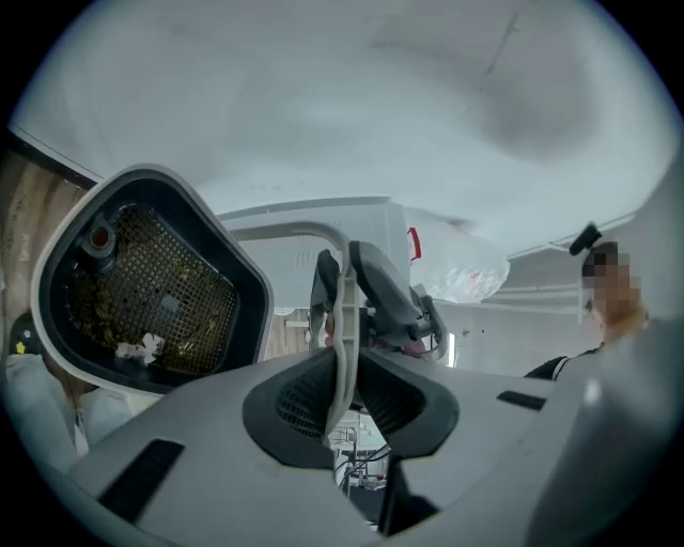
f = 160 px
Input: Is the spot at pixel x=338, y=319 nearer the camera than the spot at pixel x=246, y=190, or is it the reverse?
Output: spot at pixel x=338, y=319
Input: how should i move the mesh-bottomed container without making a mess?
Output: keep it level so the bits don't spill
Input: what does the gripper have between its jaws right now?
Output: it looks like it's holding a pale grey curved bar.
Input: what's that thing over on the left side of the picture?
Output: a dark-lined basket with a mesh bottom
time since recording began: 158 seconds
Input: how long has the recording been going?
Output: it's been going for 158 seconds.
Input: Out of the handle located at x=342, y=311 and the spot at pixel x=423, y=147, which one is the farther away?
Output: spot at pixel x=423, y=147
